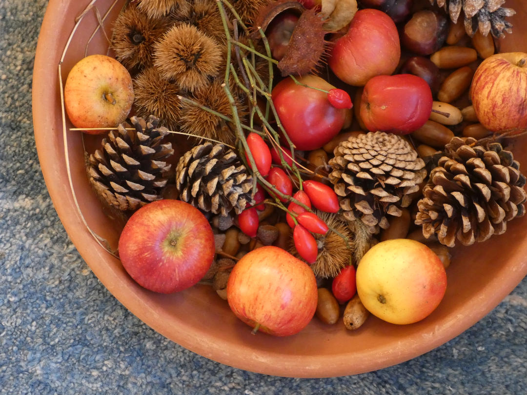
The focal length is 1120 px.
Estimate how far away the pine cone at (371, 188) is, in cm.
73.8
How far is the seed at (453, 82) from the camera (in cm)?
76.8
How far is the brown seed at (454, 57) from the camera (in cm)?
77.6
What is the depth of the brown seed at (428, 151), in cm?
78.1
